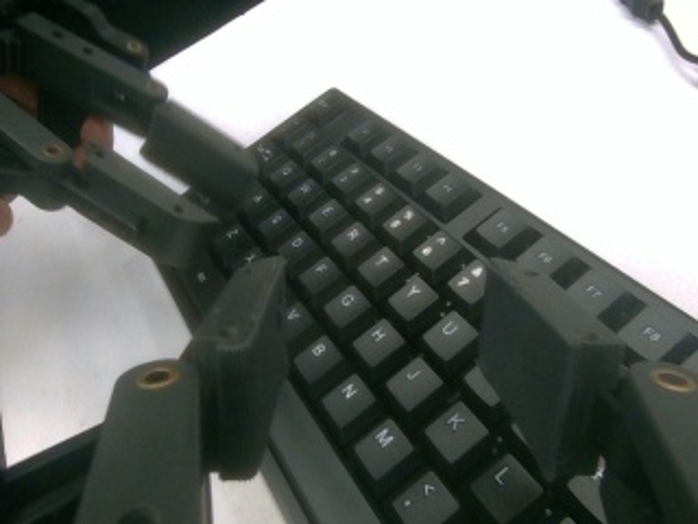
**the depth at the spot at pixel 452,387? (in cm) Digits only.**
14.8

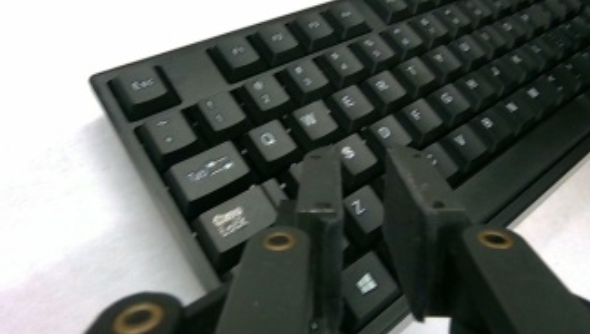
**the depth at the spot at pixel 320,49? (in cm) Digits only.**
17.1

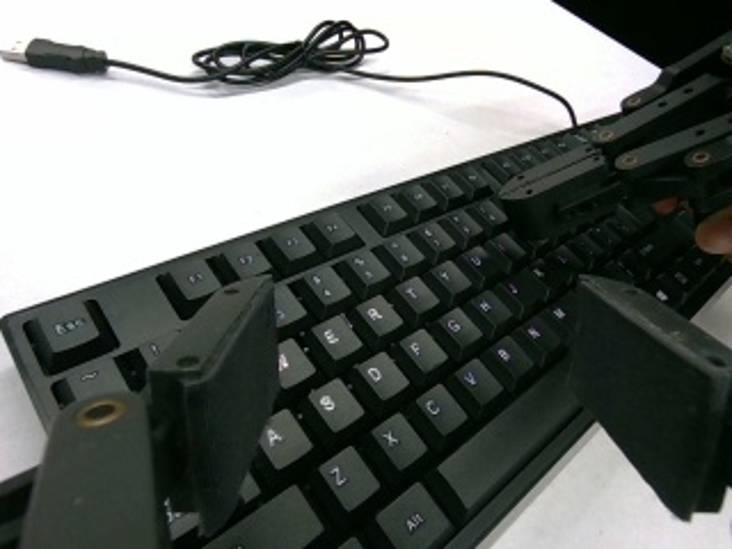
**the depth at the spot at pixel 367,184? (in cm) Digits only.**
25.8

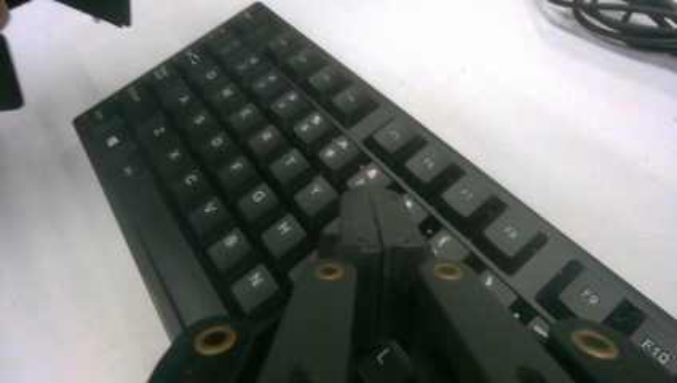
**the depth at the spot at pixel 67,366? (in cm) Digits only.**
13.9

